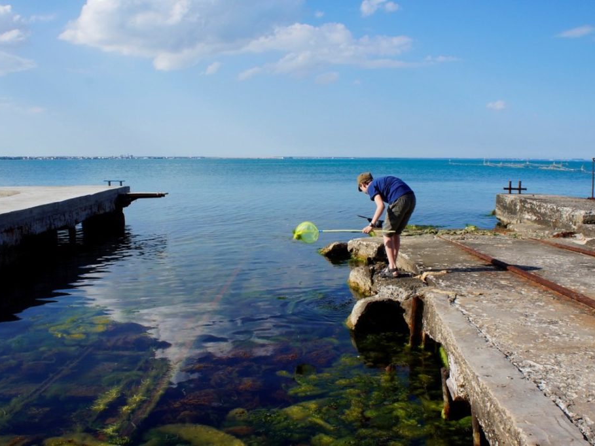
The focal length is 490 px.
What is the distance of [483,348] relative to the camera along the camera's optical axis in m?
4.33

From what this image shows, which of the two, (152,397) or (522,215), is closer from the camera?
(152,397)

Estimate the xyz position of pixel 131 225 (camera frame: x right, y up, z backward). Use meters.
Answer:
(-7.16, -0.13, -21.06)

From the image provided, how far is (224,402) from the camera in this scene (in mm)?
5377

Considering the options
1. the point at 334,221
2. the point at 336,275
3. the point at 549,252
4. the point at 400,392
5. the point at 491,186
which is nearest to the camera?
the point at 400,392

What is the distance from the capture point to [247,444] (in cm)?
461

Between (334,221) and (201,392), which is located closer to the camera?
(201,392)

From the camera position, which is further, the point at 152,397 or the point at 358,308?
the point at 358,308

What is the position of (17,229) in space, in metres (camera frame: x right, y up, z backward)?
(-6.97, -0.16, -12.23)

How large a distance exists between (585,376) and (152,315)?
6680 mm

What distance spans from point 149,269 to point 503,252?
8.25 meters

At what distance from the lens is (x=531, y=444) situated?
9.39 feet

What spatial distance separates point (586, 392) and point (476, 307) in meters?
2.10

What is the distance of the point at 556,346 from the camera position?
4304 mm

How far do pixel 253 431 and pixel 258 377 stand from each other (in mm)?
1170

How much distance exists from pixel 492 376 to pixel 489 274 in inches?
142

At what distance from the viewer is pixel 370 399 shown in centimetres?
532

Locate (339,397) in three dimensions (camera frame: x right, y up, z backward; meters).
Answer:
(0.47, -1.95, -5.40)

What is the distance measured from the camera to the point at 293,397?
545 cm

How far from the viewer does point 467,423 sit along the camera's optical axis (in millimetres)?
4681

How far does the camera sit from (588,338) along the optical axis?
4452mm

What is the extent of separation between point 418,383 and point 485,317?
119 centimetres

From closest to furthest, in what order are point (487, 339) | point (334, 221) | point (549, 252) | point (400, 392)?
point (487, 339) < point (400, 392) < point (549, 252) < point (334, 221)
